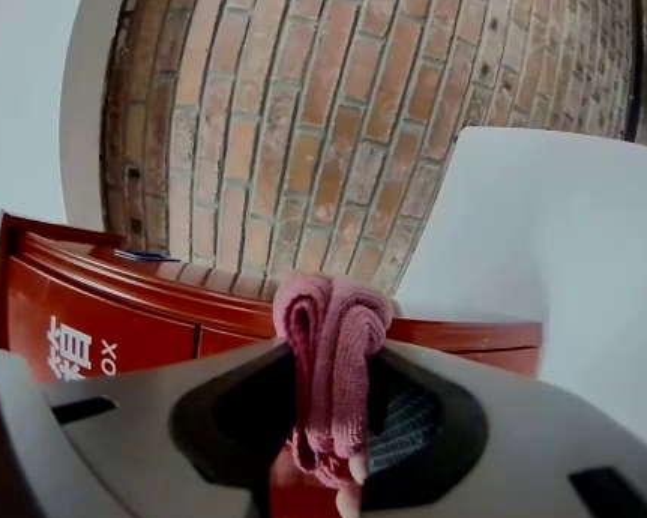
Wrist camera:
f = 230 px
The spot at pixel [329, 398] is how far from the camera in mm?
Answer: 82
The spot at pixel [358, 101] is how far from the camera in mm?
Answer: 327
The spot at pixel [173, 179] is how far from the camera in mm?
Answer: 387
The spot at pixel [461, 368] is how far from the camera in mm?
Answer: 67
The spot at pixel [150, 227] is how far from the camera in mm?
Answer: 437
